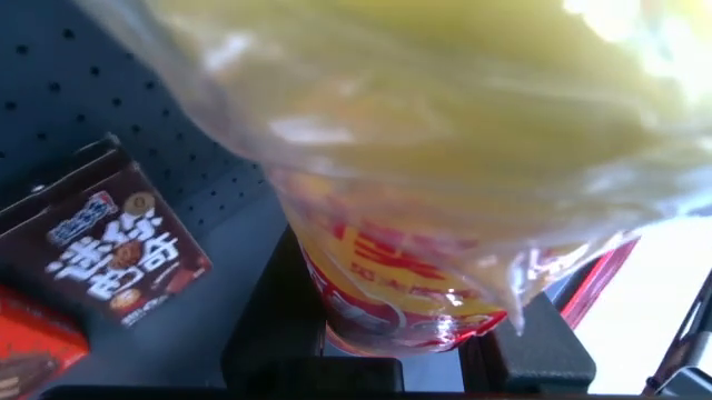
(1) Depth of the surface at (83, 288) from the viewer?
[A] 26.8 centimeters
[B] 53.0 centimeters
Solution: [A] 26.8 centimeters
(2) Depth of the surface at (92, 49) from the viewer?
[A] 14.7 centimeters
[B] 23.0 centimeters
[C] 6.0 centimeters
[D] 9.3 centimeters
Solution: [B] 23.0 centimeters
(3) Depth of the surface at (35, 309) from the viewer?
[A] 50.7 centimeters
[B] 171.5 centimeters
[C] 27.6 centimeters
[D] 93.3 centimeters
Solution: [C] 27.6 centimeters
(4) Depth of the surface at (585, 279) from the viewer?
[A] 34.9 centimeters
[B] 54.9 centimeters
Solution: [A] 34.9 centimeters
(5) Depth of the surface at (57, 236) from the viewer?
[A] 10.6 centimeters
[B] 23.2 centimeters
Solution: [B] 23.2 centimeters
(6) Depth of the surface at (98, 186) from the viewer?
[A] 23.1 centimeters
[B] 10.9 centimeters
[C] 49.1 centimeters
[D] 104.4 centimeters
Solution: [A] 23.1 centimeters
